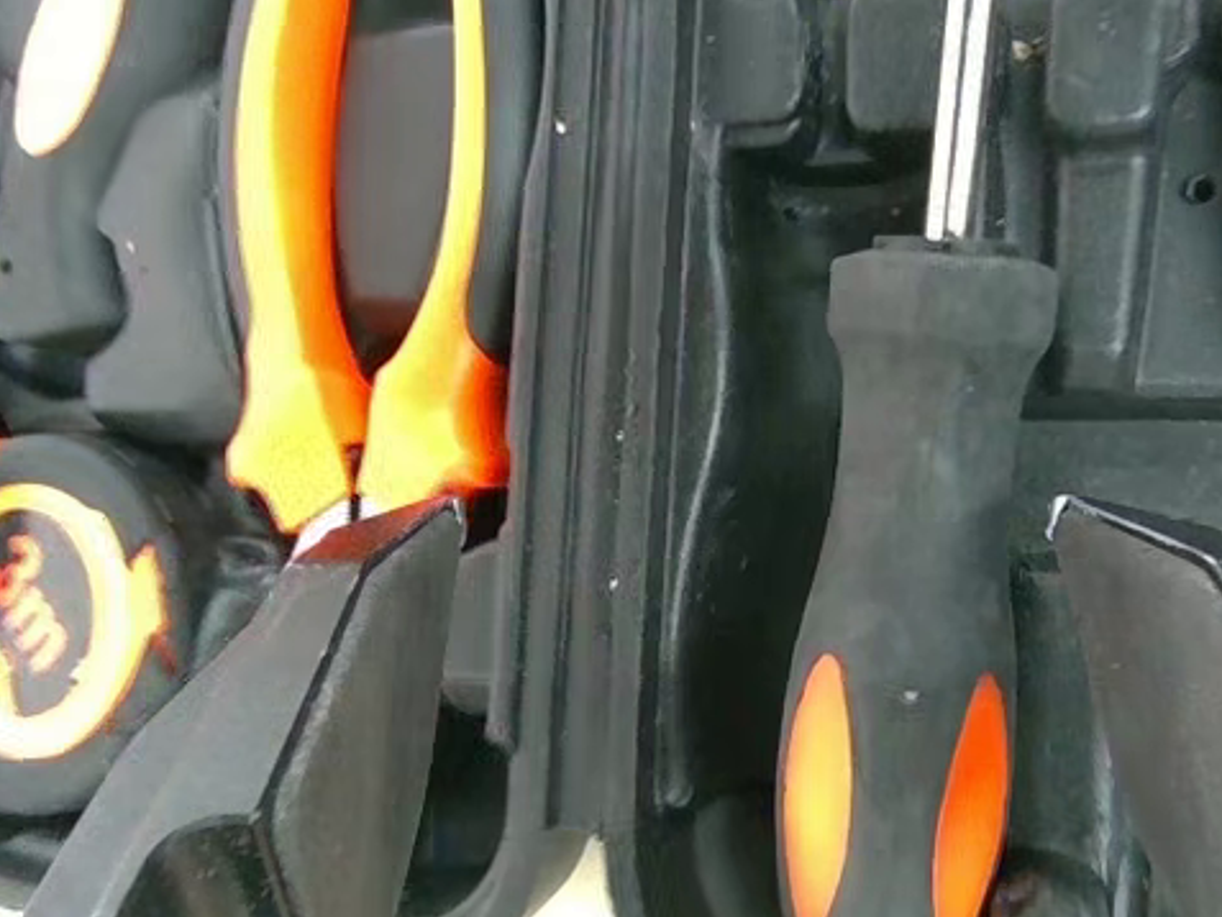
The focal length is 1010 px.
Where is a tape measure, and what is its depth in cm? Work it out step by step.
Pixel: (26, 616)
Endpoints: (40, 812), (68, 439)
Size in pixels = sqrt((68 - 40)^2 + (812 - 439)^2) = 374 px
Real size: about 5.6 cm
Distance = focal length * real size / size in pixels = 1010 * 5.6 / 374 = 15.1 cm
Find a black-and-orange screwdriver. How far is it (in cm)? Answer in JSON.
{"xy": [908, 659], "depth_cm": 9.8}
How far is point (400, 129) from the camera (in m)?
0.143
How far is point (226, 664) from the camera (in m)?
0.069
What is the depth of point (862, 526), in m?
0.101
